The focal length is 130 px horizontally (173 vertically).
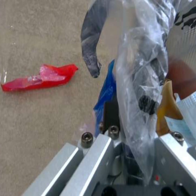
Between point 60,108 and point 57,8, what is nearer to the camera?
point 60,108

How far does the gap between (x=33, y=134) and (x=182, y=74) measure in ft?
1.356

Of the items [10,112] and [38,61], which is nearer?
[10,112]

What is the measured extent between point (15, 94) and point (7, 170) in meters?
0.175

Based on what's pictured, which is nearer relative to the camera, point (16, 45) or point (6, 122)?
point (6, 122)

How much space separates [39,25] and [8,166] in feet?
1.370

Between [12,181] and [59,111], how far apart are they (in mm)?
190

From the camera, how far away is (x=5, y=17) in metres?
0.555

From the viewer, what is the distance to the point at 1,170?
0.376 meters

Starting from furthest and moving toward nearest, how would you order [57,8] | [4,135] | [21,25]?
[57,8] → [21,25] → [4,135]

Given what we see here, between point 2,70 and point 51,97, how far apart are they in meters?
0.170

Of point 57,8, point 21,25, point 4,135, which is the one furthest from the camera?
point 57,8

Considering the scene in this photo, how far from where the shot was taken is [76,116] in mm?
477

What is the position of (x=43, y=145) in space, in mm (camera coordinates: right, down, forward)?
(-165, 109, 420)

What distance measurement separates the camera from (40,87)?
0.471 m

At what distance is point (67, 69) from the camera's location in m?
0.495

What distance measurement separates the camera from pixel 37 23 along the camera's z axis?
58.2cm

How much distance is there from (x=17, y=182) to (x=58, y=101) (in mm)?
209

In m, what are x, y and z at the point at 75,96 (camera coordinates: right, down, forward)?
(-0.079, -0.005, 0.503)

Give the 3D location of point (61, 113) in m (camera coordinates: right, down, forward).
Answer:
(-0.122, 0.040, 0.467)

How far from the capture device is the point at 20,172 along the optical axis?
1.260 ft

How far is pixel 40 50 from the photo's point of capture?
1.757 ft

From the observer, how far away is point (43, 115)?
449mm
